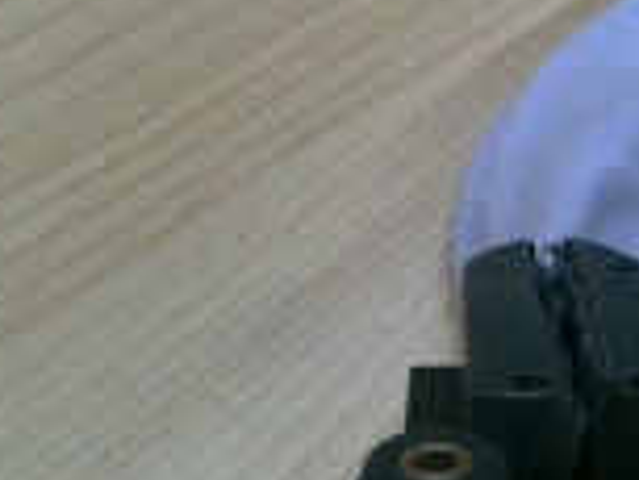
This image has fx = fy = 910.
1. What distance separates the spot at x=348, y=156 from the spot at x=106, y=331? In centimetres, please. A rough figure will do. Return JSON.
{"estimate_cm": 5}
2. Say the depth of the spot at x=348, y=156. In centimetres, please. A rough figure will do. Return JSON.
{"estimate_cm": 15}
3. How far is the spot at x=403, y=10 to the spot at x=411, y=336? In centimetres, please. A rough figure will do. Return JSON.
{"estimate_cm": 6}
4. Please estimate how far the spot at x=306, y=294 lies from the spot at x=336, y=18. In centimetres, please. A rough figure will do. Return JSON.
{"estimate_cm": 5}
